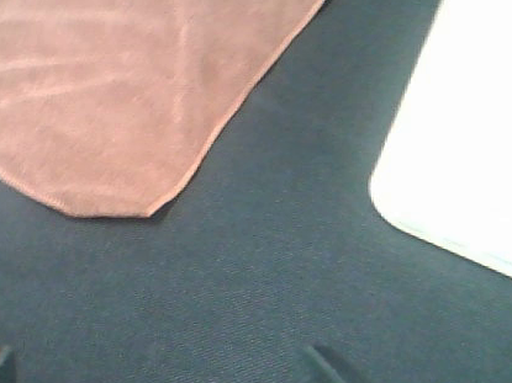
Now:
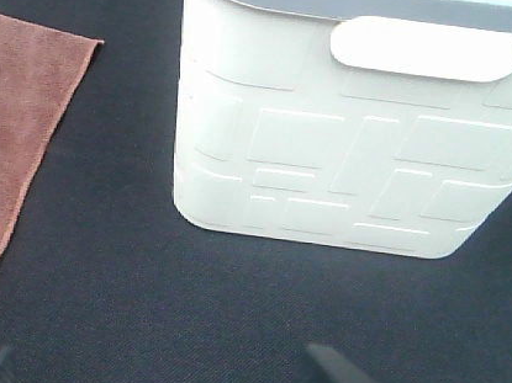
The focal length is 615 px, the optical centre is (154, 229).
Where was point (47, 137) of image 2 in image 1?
[252, 83]
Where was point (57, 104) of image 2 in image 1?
[271, 49]
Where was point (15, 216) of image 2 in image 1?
[200, 158]
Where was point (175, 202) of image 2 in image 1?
[370, 188]
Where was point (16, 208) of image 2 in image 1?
[203, 151]
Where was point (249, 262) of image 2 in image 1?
[435, 279]
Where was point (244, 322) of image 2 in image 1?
[411, 341]
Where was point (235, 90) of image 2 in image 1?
[501, 95]
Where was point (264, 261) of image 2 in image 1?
[452, 282]
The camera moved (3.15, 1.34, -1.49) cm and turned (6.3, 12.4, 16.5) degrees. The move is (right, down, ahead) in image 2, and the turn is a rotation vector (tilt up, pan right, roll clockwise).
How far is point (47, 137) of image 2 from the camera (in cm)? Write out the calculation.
Match in image 1: (252, 83)
Lens distortion: small
Corrected for the turn = (252, 83) rotated by (-6.3, -12.4, -16.5) degrees = (84, 150)
Parallax in x = 84 − 47 = 37 px
Pixels from centre = 84 − 154 = -70 px
Depth = (focal length × move right − pixels from centre × move ahead) ÷ parallax = (615 × 3.15 − (-70) × (-1.49)) ÷ 37 = (1937.25 − 104.3) ÷ 37 = 1832.95 ÷ 37 = 49.5 cm
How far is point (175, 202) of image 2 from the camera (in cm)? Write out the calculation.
Match in image 1: (370, 188)
Lens distortion: small
Corrected for the turn = (370, 188) rotated by (-6.3, -12.4, -16.5) degrees = (220, 217)
Parallax in x = 220 − 175 = 45 px
Pixels from centre = 220 − 154 = 66 px
Depth = (focal length × move right − pixels from centre × move ahead) ÷ parallax = (615 × 3.15 − 66 × (-1.49)) ÷ 45 = (1937.25 − (-98.34)) ÷ 45 = 2035.59 ÷ 45 = 45.2 cm
